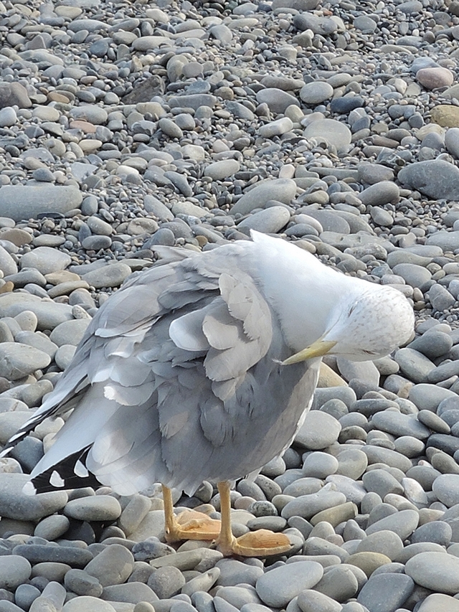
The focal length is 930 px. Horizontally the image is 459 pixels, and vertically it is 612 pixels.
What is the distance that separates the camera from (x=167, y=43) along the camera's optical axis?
7586 millimetres

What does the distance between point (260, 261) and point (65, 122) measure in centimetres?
374

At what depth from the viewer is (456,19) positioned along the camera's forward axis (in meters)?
8.14

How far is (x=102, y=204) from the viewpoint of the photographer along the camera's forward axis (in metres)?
5.55

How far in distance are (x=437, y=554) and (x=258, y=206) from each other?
3.08 meters

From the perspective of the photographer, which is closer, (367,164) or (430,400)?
(430,400)

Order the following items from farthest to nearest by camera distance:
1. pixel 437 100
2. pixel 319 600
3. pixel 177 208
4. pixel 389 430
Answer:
pixel 437 100 > pixel 177 208 > pixel 389 430 > pixel 319 600

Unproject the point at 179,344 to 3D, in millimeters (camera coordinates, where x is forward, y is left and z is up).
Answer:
(2887, 154, -118)

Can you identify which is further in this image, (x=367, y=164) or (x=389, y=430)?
(x=367, y=164)

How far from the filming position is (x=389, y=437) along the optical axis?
389 centimetres

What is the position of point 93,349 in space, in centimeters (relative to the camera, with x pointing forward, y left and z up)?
(309, 45, -14)

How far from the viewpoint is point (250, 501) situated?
3607 millimetres

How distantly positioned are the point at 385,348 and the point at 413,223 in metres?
2.95

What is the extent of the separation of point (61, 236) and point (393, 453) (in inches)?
96.7

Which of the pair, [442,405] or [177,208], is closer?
[442,405]

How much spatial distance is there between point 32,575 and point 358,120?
4535 mm

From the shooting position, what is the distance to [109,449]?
2809mm

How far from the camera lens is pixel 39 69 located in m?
7.23

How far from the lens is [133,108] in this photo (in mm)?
6766

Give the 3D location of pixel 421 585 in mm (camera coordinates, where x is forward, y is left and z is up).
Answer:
(2971, -611, -891)

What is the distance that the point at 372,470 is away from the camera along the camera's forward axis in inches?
142

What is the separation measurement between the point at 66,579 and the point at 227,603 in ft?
1.78

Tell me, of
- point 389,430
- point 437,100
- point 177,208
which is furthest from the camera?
point 437,100
